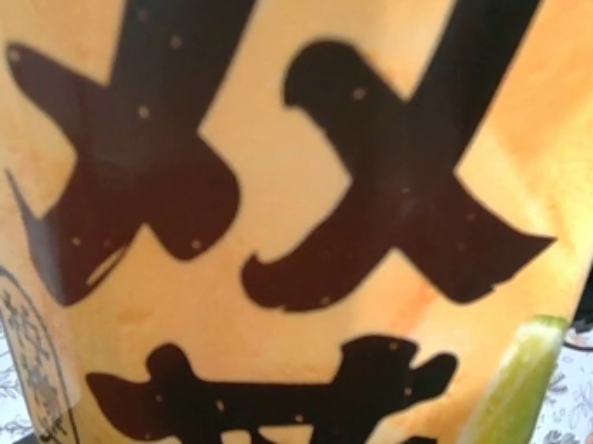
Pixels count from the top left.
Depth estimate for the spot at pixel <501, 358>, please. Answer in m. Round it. 0.07
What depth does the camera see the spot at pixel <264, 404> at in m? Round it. 0.06
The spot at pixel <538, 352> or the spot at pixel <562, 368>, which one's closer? spot at pixel <538, 352>
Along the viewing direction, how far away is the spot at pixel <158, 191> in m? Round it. 0.05
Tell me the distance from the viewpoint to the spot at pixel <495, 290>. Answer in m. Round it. 0.06
